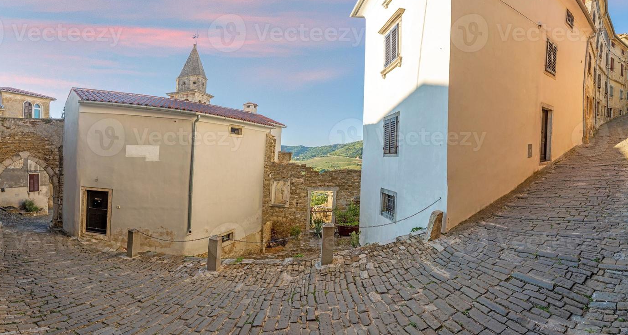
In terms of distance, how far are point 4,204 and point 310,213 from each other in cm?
1919

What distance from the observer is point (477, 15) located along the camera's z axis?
7294 mm

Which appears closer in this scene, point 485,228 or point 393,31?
point 485,228

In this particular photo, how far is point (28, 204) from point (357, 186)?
69.3 ft

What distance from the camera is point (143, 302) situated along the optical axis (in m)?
6.90

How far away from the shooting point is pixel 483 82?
24.6 feet

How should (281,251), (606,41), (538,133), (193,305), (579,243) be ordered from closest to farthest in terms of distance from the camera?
(579,243)
(193,305)
(538,133)
(281,251)
(606,41)

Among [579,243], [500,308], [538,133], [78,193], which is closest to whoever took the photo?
[500,308]

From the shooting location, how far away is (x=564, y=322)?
378 centimetres

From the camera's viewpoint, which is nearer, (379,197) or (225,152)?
(379,197)

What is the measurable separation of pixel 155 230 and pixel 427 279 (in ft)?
34.5

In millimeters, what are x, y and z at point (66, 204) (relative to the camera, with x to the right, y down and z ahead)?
(-9675, 1395, 13591)

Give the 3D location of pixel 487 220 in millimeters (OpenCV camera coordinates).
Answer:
(4035, 1217, 7053)

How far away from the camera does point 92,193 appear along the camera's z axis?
1262cm

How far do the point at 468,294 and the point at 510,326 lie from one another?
0.82 meters

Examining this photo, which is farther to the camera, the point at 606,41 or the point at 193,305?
the point at 606,41

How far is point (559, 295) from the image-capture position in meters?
4.16

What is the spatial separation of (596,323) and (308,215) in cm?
1394

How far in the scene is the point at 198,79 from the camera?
35123 mm

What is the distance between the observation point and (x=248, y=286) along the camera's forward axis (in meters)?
7.07

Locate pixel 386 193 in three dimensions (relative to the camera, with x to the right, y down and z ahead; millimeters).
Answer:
(2435, 843, 10330)

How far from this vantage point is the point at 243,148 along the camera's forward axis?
15170mm

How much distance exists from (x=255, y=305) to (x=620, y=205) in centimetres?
752
